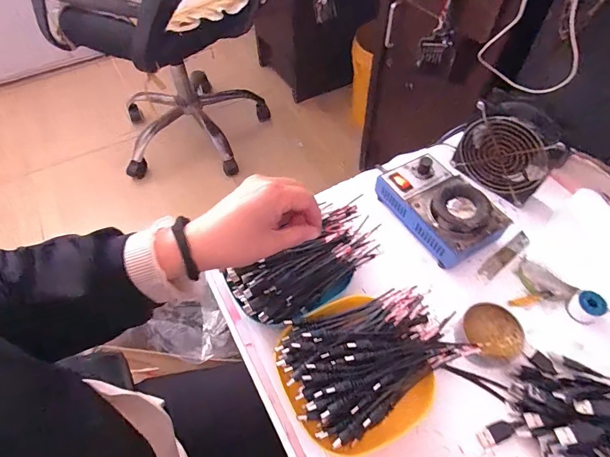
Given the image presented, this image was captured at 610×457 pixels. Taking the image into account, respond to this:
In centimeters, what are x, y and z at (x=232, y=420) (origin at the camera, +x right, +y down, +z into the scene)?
(-9.1, 24.3, 47.3)

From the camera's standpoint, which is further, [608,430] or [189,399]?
[189,399]

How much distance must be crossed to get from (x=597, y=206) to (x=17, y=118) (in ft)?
5.929

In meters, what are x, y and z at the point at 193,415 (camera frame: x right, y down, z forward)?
(-0.140, 0.235, 0.470)

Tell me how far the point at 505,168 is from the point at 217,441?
0.517m

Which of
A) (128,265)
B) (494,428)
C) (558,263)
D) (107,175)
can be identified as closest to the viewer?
(128,265)

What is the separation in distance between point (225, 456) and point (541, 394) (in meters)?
0.360

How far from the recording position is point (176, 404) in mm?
469

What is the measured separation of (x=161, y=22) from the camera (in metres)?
0.880

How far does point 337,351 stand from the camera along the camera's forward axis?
1.186 feet

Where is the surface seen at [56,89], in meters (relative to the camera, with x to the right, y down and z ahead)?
(-1.005, -0.561, 1.512)

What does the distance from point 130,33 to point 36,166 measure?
74.1 cm

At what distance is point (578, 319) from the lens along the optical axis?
1.390ft

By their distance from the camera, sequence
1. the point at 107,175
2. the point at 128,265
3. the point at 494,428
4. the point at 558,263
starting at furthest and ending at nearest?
the point at 107,175
the point at 558,263
the point at 494,428
the point at 128,265

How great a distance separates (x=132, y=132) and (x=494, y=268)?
1315 millimetres

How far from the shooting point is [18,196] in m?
1.426

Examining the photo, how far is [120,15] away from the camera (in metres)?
0.885

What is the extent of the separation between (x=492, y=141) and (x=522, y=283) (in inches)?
7.48

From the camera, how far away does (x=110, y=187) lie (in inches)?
56.58

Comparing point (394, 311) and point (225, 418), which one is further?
point (225, 418)

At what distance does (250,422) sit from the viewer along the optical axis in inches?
18.65

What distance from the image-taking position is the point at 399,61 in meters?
0.854

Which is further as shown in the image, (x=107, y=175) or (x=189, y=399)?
(x=107, y=175)
